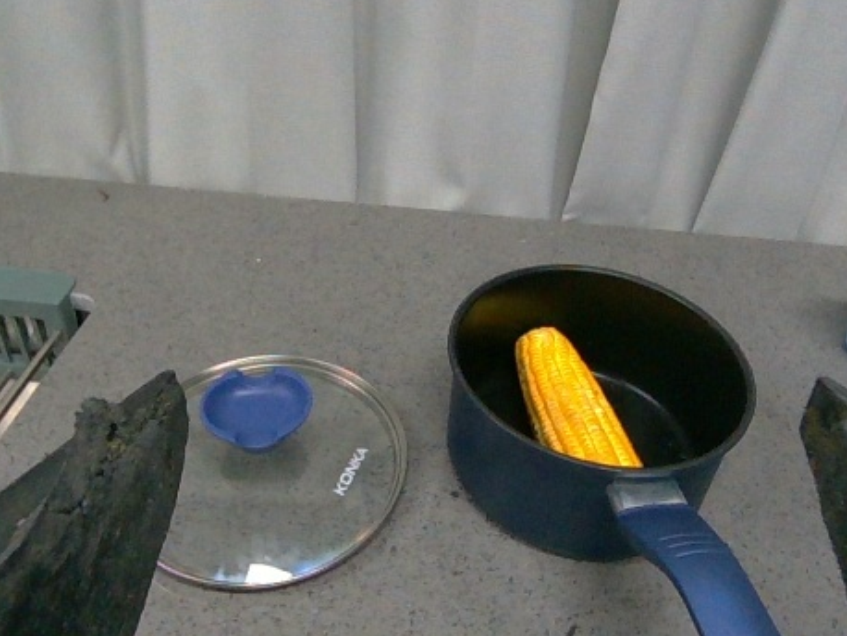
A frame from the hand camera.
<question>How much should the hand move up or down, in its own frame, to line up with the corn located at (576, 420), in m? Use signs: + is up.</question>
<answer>-0.206</answer>
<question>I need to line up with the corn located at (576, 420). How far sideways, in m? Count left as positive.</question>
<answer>-0.074</answer>
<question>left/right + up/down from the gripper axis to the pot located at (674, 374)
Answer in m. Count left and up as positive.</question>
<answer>(-0.156, -0.236)</answer>
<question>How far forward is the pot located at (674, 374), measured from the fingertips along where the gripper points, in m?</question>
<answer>0.302</answer>
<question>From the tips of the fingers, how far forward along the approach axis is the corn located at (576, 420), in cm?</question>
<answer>22.4</answer>
